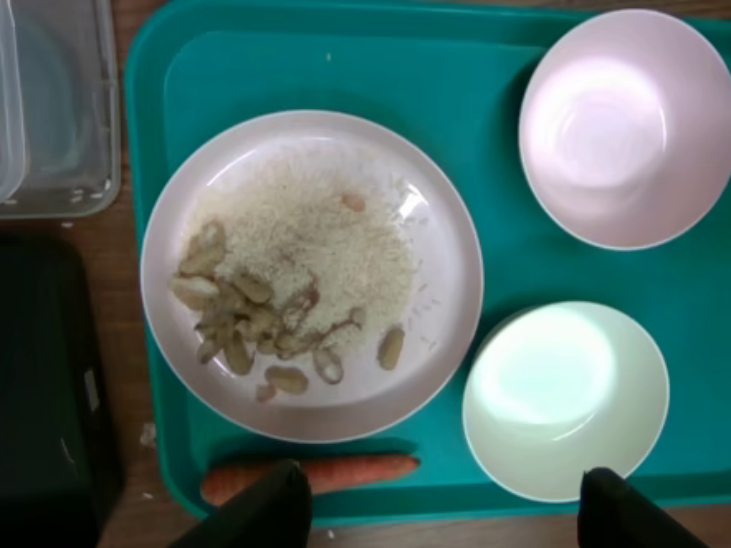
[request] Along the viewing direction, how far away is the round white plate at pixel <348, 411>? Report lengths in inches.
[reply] around 12.8 in
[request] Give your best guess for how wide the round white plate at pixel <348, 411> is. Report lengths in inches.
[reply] around 7.3 in
